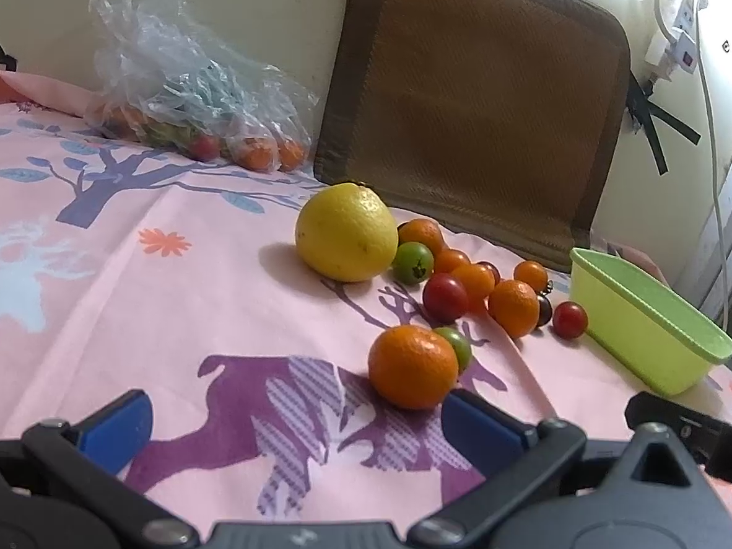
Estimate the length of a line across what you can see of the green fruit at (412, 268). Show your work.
Real span ≈ 2.9 cm
Edges: (412, 241), (412, 284)
Apparent span = 284 − 241 = 43 px
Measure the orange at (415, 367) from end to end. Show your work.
Real span ≈ 3.8 cm
Edges: (368, 367), (458, 367)
Apparent span = 458 − 368 = 90 px
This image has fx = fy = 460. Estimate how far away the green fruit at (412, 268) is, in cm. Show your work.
Distance = focal length × real span ÷ apparent span = 460 × 2.9 ÷ 43 = 31.0 cm
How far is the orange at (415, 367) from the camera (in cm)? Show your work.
Distance = focal length × real span ÷ apparent span = 460 × 3.8 ÷ 90 = 19.4 cm
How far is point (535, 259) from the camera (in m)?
0.498
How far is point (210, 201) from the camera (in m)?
0.335
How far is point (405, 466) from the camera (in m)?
0.164
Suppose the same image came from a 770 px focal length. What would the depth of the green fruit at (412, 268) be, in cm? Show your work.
Distance = focal length × real span ÷ apparent span = 770 × 2.9 ÷ 43 = 51.9 cm
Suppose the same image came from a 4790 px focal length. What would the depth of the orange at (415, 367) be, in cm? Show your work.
Distance = focal length × real span ÷ apparent span = 4790 × 3.8 ÷ 90 = 202.2 cm
